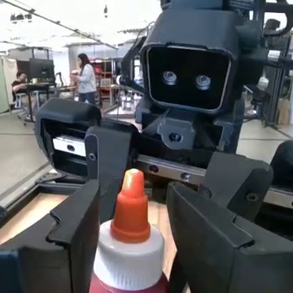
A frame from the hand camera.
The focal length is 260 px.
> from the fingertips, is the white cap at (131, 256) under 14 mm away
no
